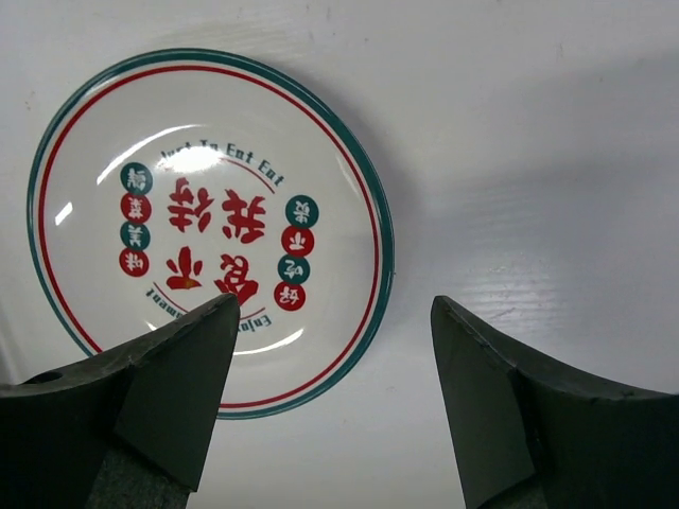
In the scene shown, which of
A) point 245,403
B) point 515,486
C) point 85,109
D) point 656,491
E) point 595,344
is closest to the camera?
point 656,491

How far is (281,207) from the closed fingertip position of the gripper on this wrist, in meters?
0.096

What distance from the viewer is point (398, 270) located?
0.234 metres

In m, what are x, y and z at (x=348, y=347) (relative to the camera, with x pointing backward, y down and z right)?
(-0.237, 0.054, 0.000)

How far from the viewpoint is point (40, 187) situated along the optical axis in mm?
228

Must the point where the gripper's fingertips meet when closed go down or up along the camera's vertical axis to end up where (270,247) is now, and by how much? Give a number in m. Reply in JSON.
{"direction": "up", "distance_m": 0.021}

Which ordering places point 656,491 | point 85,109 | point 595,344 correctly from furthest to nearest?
point 595,344, point 85,109, point 656,491

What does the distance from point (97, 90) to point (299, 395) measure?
197 mm

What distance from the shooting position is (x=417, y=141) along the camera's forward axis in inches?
8.47

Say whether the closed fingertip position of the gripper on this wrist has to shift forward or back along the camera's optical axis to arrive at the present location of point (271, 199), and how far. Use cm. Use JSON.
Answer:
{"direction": "forward", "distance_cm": 7.9}

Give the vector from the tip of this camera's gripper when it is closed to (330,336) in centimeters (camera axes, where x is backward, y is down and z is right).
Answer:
(-9.3, 3.0, -0.5)

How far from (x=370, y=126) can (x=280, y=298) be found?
10.8 centimetres

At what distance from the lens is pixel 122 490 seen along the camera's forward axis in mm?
78

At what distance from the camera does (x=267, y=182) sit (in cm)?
22.7

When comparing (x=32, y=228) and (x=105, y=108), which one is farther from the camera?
(x=32, y=228)

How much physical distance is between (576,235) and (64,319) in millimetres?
300

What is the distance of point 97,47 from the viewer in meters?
0.222

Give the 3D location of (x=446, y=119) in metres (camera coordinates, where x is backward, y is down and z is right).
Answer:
(-0.211, -0.067, 0.049)

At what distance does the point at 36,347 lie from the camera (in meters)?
0.279

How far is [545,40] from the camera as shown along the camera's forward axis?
0.643 feet

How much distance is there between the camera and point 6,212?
0.254 m

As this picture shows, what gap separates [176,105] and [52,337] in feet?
0.595

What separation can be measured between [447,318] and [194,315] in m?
0.075

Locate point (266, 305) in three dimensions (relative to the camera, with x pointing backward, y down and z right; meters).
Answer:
(-0.244, 0.032, -0.048)

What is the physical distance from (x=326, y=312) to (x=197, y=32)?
16.5 cm

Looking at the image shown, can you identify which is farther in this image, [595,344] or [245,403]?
[245,403]

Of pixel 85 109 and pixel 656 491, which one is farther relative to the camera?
pixel 85 109
